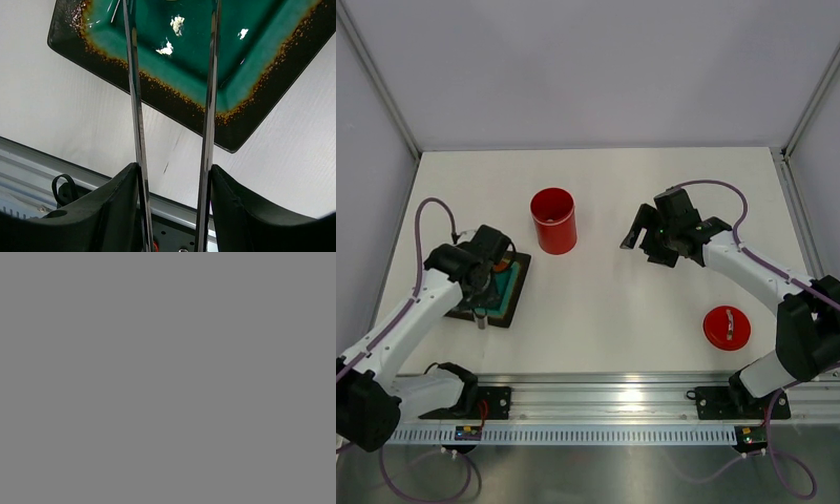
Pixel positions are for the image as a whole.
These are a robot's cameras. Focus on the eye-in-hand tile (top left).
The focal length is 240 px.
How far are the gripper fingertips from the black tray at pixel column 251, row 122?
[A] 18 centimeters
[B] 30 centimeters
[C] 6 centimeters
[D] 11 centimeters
[D]
